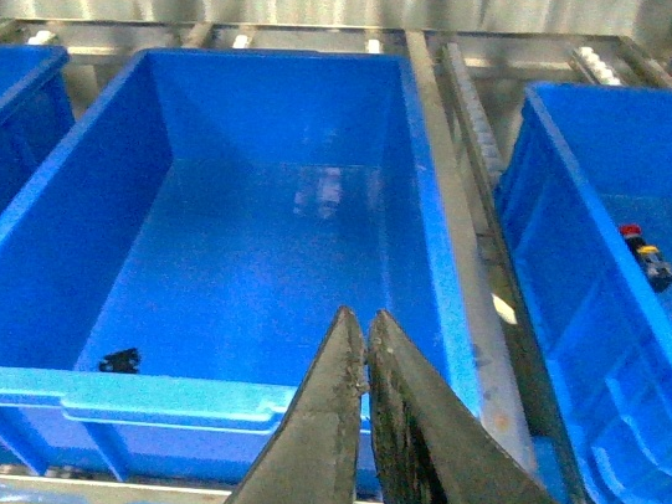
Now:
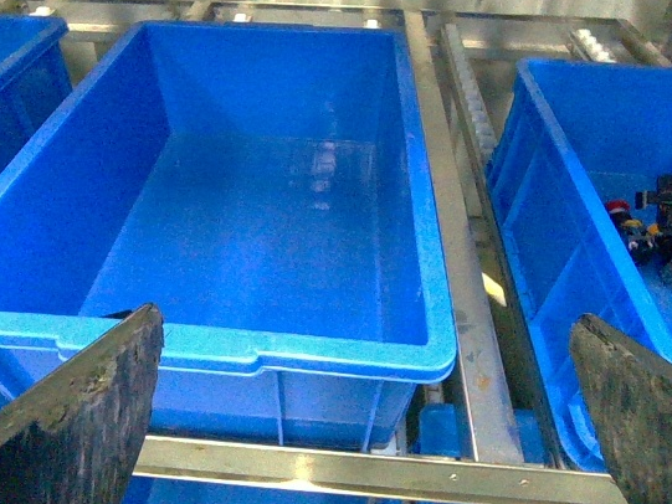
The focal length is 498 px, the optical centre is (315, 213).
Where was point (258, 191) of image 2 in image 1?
[264, 219]
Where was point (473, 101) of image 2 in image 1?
[479, 122]
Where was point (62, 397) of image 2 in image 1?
on the gripper
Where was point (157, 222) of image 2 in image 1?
[161, 254]
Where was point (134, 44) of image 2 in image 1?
[137, 72]
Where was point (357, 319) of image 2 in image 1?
hidden
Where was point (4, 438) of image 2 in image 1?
on the gripper
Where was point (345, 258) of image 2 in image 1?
[354, 289]
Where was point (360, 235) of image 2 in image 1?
[369, 264]
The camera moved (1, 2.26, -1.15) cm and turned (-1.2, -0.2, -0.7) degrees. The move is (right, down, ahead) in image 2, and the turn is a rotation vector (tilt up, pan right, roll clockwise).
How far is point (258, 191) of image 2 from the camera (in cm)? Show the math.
In image 1: (264, 219)
Lens distortion: small
Without the rotation = (264, 219) rotated by (1.2, 0.2, 0.7) degrees = (266, 208)
Shift in y = 208 - 191 = 17 px
Pixels from centre = 208 - 213 = -5 px
Depth = (focal length · move down - pixels from centre · move ahead) / shift = (498 · 2.26 - (-5) · (-1.15)) / 17 = (1125.48 - 5.75) / 17 = 1119.73 / 17 = 65.9 cm
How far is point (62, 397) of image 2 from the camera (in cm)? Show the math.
In image 1: it moves with the camera, so can't triangulate
Depth by eye ≈ 7.2 cm
